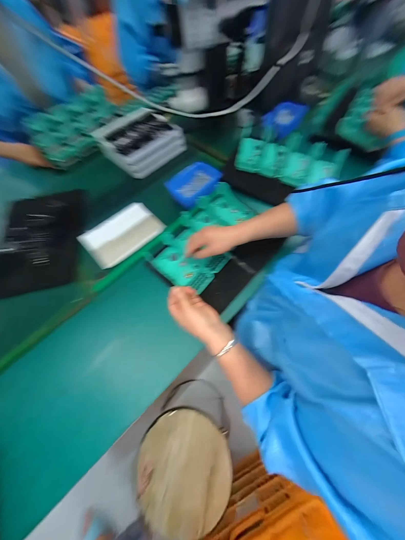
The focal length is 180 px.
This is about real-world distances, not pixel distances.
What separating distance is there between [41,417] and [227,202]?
67.8 centimetres

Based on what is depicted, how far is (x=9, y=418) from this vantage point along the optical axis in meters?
0.350

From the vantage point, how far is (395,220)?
0.564ft

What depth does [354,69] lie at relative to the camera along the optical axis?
840 mm

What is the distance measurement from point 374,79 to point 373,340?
1.478 metres

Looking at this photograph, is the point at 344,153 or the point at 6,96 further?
the point at 6,96

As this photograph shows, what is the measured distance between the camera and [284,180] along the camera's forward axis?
575mm

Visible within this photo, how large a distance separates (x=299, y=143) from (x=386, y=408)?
0.752 metres

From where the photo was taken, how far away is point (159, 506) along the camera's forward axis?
484 mm

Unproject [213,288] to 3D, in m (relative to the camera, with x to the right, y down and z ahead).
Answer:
(0.028, 0.048, 0.453)

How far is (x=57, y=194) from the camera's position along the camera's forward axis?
575mm

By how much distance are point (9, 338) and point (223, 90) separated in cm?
123.7

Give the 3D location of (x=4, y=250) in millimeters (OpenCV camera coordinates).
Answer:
(-552, -55, 497)

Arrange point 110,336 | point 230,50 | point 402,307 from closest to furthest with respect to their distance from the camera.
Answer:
point 402,307
point 110,336
point 230,50

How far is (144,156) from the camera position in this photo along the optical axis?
1.917 feet

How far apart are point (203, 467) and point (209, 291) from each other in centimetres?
50.8

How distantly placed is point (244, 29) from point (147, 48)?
19.09 inches

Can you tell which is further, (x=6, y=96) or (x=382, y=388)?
(x=6, y=96)

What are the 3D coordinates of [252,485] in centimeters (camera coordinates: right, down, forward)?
(18.9, 81.9, 67.6)

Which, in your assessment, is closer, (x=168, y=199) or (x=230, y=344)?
(x=230, y=344)

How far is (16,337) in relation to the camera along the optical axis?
40.9 cm

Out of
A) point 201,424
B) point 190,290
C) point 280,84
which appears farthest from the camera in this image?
point 280,84

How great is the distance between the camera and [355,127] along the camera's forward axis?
0.628 meters
